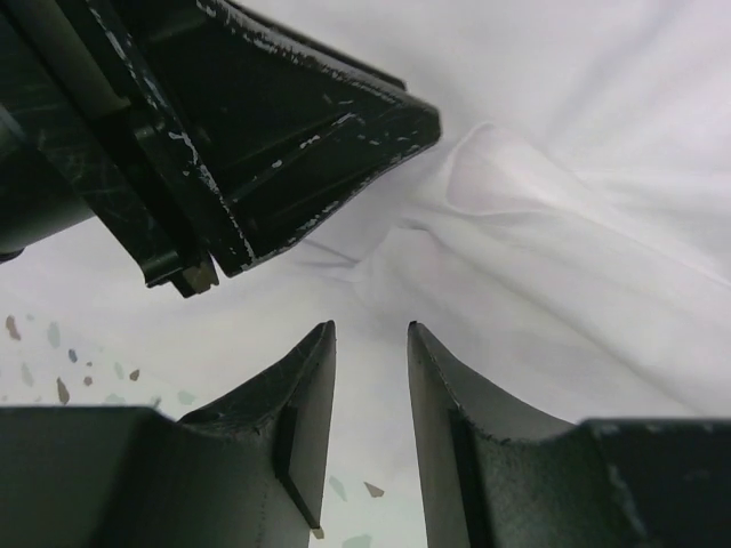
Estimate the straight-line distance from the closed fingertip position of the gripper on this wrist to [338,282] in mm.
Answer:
84

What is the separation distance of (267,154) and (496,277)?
0.120 m

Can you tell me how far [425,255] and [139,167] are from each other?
13.5cm

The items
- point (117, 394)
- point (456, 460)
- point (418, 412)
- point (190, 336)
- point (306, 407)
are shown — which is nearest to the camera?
point (456, 460)

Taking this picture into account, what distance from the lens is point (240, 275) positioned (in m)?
0.250

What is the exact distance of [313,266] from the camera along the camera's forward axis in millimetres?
234

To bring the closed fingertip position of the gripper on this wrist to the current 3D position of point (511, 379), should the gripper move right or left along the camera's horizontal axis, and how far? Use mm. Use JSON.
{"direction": "right", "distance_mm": 64}

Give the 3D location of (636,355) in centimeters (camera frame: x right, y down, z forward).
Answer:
(11.0, 3.1, 18.6)

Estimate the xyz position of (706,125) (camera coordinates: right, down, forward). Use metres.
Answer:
(0.127, -0.060, 0.169)

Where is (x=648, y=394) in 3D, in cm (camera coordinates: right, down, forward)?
(11.5, 4.8, 18.7)

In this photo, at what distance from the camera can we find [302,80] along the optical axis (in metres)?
0.119

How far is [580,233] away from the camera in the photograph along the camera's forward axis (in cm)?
18.9

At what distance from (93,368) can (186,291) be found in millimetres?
233

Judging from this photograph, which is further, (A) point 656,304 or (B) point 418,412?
(A) point 656,304

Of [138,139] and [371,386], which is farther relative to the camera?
[371,386]

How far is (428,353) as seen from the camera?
11.4cm

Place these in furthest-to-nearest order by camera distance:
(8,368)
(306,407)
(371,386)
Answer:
(8,368) > (371,386) > (306,407)

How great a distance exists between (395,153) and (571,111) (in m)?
0.087

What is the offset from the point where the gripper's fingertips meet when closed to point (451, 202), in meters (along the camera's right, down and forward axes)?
(0.037, -0.054, 0.056)

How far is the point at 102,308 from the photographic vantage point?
0.290 metres

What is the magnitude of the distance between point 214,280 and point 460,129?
0.431 feet

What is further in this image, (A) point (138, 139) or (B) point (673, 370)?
(B) point (673, 370)

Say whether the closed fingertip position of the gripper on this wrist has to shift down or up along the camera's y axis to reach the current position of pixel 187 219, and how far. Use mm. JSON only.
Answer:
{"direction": "up", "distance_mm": 34}

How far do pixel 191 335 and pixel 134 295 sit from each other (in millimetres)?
49

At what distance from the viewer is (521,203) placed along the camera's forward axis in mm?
195

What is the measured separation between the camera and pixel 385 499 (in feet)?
0.769

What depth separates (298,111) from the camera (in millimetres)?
124
